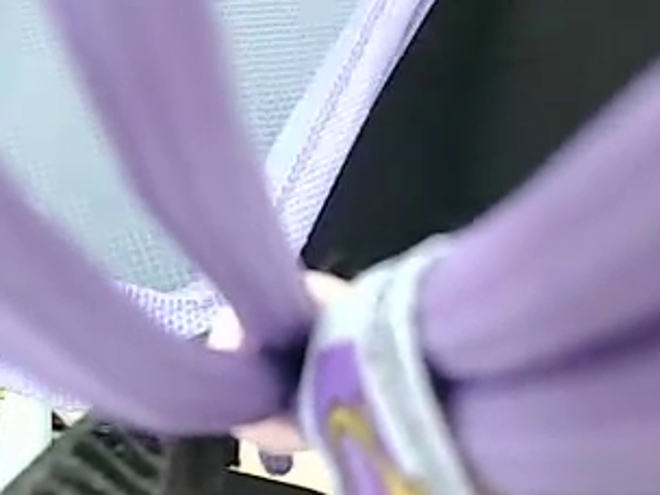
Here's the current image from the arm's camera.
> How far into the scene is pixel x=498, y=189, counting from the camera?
273 millimetres
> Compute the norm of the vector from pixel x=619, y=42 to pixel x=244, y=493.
165 millimetres
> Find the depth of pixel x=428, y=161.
272 millimetres
